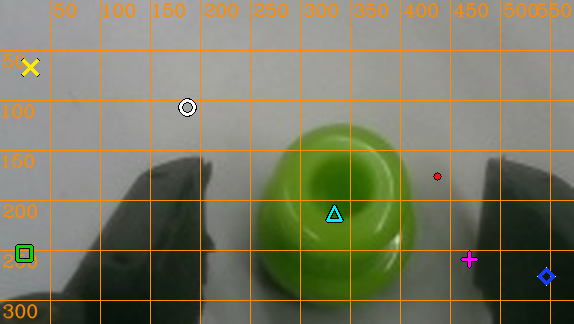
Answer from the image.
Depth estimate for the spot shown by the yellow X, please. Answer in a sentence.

From the look of it, the spot shown by the yellow X is 5.0 inches from the camera.

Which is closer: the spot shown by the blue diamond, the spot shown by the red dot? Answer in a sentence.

The nearer to the camera, of the spot shown by the blue diamond and the spot shown by the red dot, is the spot shown by the blue diamond.

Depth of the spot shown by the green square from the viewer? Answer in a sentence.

The distance between the lens and the spot shown by the green square is 4.6 inches.

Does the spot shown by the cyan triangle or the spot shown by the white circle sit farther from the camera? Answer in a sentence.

Comparing the spot shown by the white circle and the spot shown by the cyan triangle, the more distant object is the spot shown by the white circle.

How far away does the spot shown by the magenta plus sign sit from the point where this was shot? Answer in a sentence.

The camera is separated from the spot shown by the magenta plus sign by 4.4 inches.

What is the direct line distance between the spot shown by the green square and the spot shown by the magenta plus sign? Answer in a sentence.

As the crow flies, the spot shown by the green square to the spot shown by the magenta plus sign is 3.2 inches.

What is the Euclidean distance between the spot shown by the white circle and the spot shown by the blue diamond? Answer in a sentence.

From the spot shown by the white circle to the spot shown by the blue diamond it is 2.9 inches.

